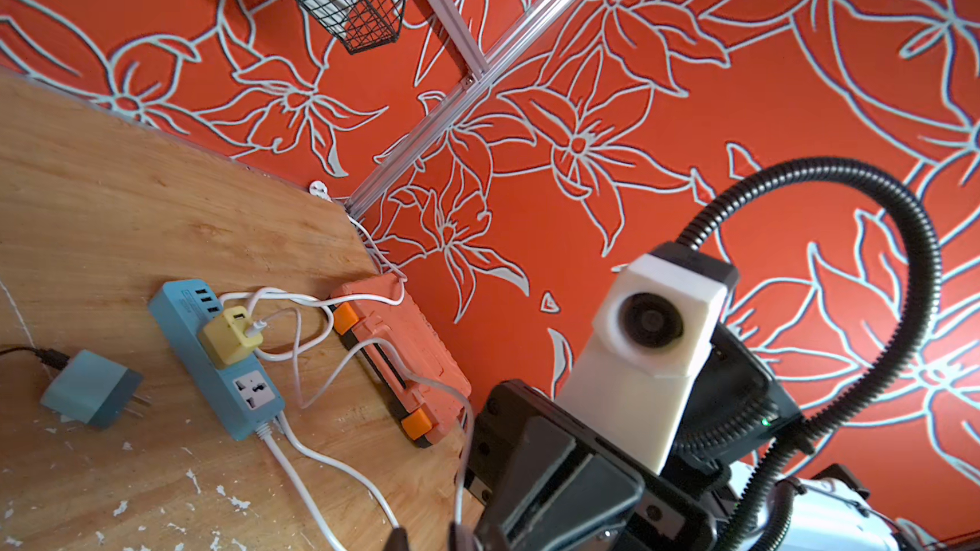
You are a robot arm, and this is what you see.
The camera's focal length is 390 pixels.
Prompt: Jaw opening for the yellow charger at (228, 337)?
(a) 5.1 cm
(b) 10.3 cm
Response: a

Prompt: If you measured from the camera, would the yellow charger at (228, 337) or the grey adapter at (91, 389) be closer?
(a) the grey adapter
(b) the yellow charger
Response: a

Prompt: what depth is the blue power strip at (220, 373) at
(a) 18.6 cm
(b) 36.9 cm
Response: b

